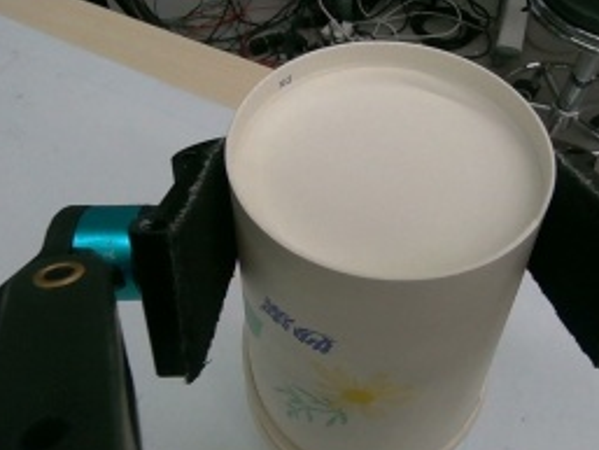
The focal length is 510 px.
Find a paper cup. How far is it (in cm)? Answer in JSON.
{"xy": [390, 157], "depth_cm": 9.5}
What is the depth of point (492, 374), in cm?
25.6
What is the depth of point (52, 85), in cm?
38.5
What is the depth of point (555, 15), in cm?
88.1
